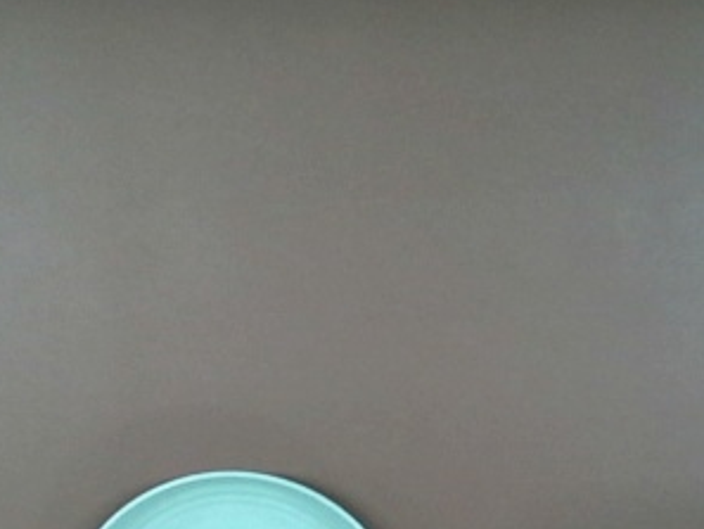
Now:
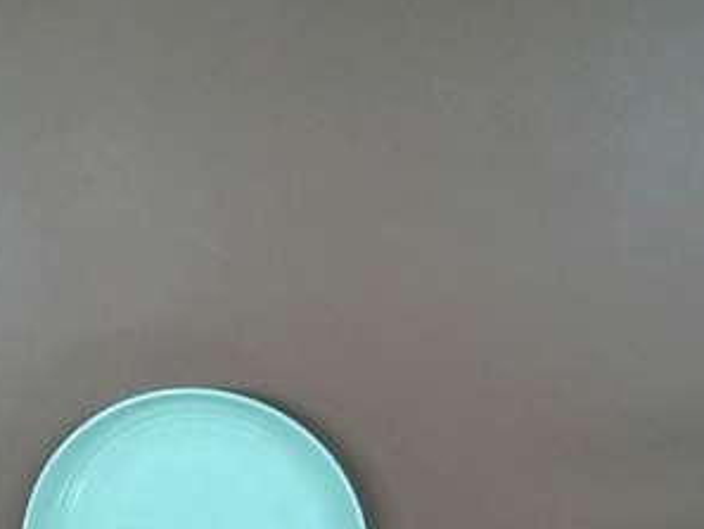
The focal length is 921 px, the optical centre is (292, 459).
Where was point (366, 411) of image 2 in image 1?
[419, 510]
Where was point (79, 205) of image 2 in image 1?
[157, 280]
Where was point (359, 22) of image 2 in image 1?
[450, 134]
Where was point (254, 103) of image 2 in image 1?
[340, 200]
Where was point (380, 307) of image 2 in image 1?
[443, 409]
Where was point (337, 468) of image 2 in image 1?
out of view
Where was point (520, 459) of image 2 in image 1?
out of view
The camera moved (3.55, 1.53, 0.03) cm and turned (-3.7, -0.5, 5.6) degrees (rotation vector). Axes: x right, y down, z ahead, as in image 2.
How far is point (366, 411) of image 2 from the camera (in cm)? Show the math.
In image 1: (419, 510)
Lens distortion: small
Corrected for the turn = (419, 510) rotated by (3.7, 0.5, -5.6) degrees = (429, 438)
Parallax in x = 429 - 366 = 63 px
Pixels from centre = 429 - 292 = 137 px
Depth = (focal length · move right - pixels from centre · move ahead) / parallax = (921 · 3.55 - 137 · 0.03) / 63 = (3269.55 - 4.11) / 63 = 3265.44 / 63 = 51.8 cm
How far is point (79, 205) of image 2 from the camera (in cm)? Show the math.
In image 1: (157, 280)
Lens distortion: small
Corrected for the turn = (157, 280) rotated by (3.7, 0.5, -5.6) degrees = (143, 232)
Parallax in x = 143 - 79 = 64 px
Pixels from centre = 143 - 292 = -149 px
Depth = (focal length · move right - pixels from centre · move ahead) / parallax = (921 · 3.55 - (-149) · 0.03) / 64 = (3269.55 - (-4.47)) / 64 = 3274.02 / 64 = 51.2 cm
